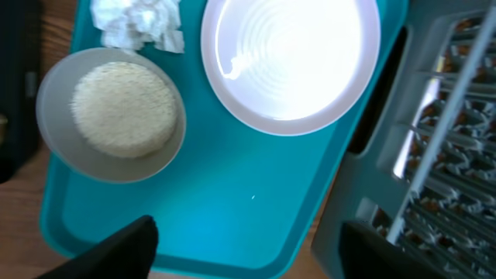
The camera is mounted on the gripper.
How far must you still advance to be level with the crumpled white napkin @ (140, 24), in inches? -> About 6.2 in along the axis.
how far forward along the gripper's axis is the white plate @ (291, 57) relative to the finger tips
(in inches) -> 8.3 in from the fingertips.
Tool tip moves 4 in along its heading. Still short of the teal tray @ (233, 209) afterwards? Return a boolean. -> true
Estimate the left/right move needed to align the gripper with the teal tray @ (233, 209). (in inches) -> Just about 0.7 in to the left.
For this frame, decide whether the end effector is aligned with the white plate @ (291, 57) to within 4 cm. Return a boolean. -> false
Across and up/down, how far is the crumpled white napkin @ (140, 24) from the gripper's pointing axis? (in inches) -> The gripper should go 3.5 in to the left and 2.6 in up.
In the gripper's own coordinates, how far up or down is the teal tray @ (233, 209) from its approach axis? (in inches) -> The TCP, moving up or down in the end effector's frame to center on the teal tray @ (233, 209), needs to go 5.7 in down.
